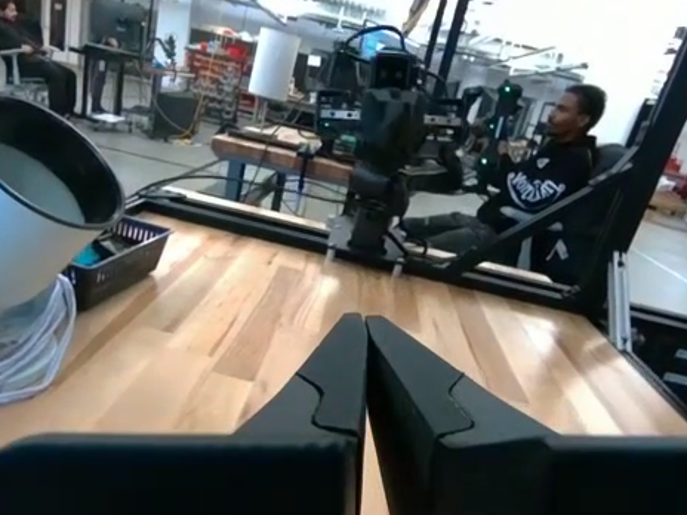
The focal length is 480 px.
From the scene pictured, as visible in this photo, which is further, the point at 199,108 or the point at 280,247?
the point at 199,108

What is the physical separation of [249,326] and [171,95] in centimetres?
478.6

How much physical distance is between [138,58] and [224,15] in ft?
3.066

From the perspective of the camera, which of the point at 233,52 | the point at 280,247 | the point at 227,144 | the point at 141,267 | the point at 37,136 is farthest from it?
the point at 233,52

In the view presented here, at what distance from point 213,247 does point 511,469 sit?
2.239 feet

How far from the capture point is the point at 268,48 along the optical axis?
69.80 inches

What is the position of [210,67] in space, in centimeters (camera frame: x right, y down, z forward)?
(-131.3, -187.8, 468.7)

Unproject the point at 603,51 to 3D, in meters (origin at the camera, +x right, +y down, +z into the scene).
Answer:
(2.133, -1.699, 4.027)

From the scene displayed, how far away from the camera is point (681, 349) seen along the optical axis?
0.780 meters

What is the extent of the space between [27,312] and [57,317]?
2.1 centimetres

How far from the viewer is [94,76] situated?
14.863 ft

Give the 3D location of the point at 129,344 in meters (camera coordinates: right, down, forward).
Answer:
(-0.196, 0.079, 0.429)

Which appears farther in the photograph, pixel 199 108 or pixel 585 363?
pixel 199 108

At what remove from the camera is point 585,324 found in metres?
0.759

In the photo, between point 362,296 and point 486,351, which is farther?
point 362,296

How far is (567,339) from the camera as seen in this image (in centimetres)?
68.3

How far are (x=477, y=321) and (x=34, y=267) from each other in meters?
0.539

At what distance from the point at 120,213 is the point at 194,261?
0.986 feet

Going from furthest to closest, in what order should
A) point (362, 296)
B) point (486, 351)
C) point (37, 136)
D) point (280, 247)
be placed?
point (280, 247) > point (362, 296) > point (486, 351) > point (37, 136)

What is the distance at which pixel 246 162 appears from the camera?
5.661 feet

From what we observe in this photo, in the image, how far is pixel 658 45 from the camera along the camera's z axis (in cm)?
383.6

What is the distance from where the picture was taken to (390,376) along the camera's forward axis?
81mm

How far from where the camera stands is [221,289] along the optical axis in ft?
1.889
